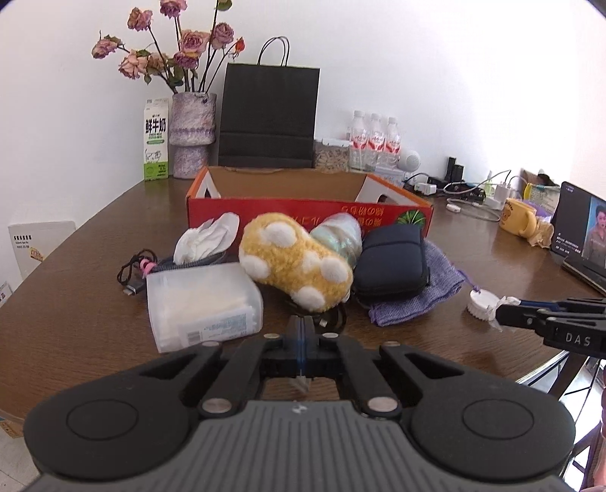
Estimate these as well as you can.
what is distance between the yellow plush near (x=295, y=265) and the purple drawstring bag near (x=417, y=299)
118 mm.
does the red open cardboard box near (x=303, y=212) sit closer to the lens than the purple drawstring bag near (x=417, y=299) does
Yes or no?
No.
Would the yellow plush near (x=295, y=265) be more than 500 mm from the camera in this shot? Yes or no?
No.
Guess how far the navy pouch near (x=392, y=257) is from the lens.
264 mm.
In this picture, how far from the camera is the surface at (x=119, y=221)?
410 mm.
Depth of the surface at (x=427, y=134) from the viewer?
881 mm.
